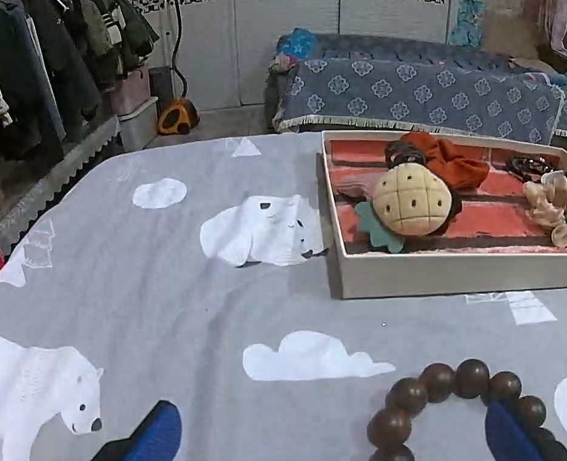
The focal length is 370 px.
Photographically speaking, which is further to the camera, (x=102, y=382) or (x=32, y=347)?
(x=32, y=347)

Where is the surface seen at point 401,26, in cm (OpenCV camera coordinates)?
(101.2, -194.4, 298.6)

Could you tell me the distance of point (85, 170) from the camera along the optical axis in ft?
6.31

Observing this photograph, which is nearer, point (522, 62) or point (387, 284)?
point (387, 284)

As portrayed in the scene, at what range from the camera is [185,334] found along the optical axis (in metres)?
0.22

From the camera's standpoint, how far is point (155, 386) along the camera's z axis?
188 millimetres

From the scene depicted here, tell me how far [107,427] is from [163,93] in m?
3.22

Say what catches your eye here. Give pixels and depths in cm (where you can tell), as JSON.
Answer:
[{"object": "orange scrunchie", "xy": [452, 158], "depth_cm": 36.6}, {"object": "grey polar-bear tablecloth", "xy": [209, 318], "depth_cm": 23.0}, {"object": "wooden bead bracelet", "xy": [452, 440]}, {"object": "plush pineapple", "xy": [412, 200], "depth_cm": 25.9}]

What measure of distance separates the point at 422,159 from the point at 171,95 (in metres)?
3.08

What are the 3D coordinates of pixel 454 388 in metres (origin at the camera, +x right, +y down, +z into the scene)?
(0.090, 0.081, 0.168)

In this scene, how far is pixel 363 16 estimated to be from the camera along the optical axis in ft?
9.73

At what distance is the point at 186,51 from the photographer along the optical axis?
3.14 m

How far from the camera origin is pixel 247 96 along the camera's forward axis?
340.6 centimetres

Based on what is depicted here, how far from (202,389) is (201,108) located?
3.58 m

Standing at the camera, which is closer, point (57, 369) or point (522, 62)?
point (57, 369)

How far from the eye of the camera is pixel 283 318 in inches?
8.91

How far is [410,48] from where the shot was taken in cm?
286.6

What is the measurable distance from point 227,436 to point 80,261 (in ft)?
0.69
